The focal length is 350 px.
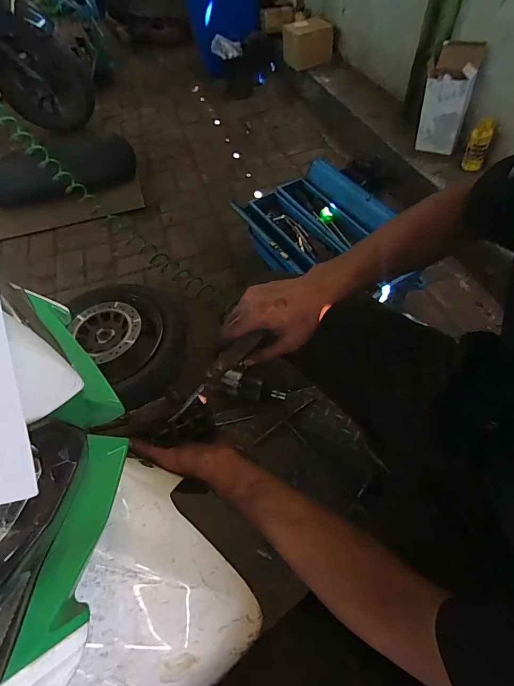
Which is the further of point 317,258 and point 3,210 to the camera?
point 3,210

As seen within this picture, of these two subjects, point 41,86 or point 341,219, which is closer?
point 341,219

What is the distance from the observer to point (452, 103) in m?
1.063

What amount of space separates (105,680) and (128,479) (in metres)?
0.171

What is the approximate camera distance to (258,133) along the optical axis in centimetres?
174.9

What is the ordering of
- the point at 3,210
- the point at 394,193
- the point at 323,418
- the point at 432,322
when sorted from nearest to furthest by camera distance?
the point at 323,418
the point at 432,322
the point at 394,193
the point at 3,210

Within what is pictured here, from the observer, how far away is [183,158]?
1576 mm

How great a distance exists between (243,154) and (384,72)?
697mm

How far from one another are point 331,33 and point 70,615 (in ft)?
7.221

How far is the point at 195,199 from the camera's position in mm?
1472

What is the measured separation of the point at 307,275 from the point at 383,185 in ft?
3.360

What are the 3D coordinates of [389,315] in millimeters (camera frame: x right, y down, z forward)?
(250, -53, 658)

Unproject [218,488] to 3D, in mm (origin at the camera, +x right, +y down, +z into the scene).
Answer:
(-50, 189, 452)

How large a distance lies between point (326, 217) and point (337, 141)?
67.3 cm

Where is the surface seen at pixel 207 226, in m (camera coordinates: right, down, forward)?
(-0.200, -0.468, 1.401)

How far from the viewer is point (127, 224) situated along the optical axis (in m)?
1.356

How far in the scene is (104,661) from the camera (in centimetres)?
31.2

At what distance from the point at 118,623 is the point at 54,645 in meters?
0.151

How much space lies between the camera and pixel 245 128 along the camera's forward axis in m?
1.801

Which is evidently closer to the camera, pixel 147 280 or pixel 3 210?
pixel 147 280

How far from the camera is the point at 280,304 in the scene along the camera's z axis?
1.396 feet

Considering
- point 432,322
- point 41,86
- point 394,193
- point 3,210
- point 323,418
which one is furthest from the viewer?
point 41,86

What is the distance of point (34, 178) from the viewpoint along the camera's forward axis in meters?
1.393
